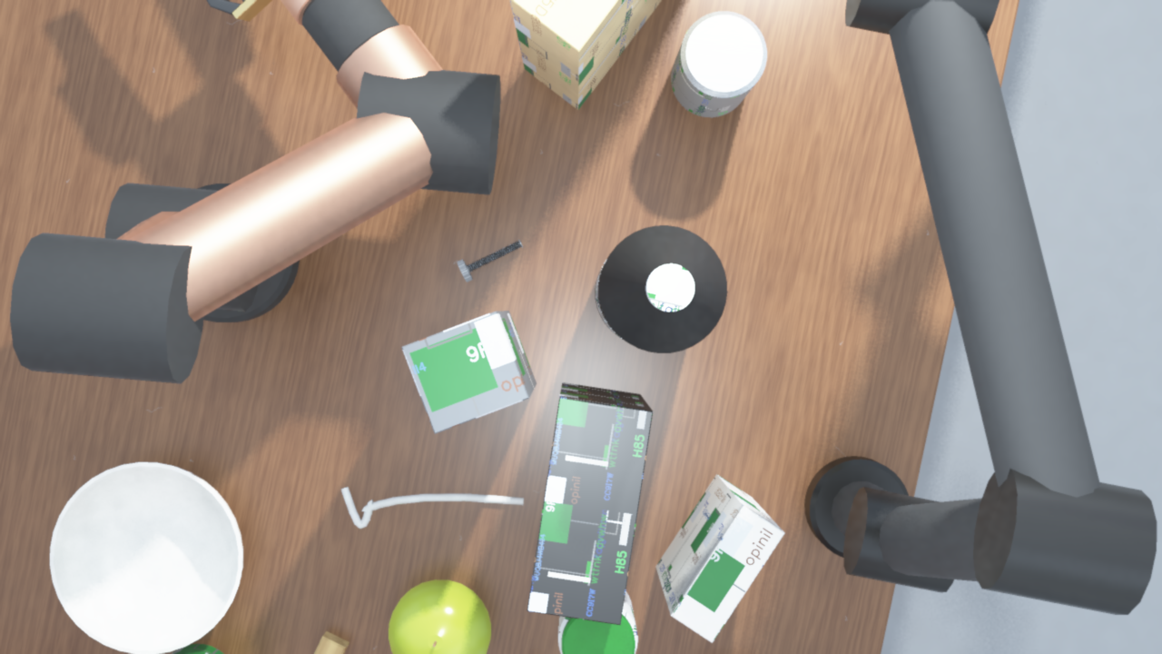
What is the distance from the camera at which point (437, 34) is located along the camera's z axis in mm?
1216

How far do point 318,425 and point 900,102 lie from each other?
563 millimetres

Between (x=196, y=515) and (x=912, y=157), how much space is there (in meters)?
0.677

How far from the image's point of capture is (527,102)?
47.91 inches

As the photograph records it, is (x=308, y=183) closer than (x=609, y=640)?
Yes

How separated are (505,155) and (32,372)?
44.0 cm

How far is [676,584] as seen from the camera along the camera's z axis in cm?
107.9

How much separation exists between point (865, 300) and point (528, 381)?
313 millimetres

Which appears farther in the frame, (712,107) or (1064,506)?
(712,107)

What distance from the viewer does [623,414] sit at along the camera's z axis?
3.325 feet

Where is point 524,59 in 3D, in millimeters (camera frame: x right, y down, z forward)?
(-46, -216, 1161)

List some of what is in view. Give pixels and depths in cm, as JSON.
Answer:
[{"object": "box", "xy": [716, 557], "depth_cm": 102.4}, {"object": "bottle", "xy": [662, 289], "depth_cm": 90.8}]

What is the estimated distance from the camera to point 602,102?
1217 millimetres

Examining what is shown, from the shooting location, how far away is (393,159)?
0.998 metres

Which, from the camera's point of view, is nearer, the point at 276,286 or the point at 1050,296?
the point at 1050,296

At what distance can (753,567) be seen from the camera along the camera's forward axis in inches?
40.33

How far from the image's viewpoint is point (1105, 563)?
0.695m

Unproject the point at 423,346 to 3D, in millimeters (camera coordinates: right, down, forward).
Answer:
(-111, 14, 1019)
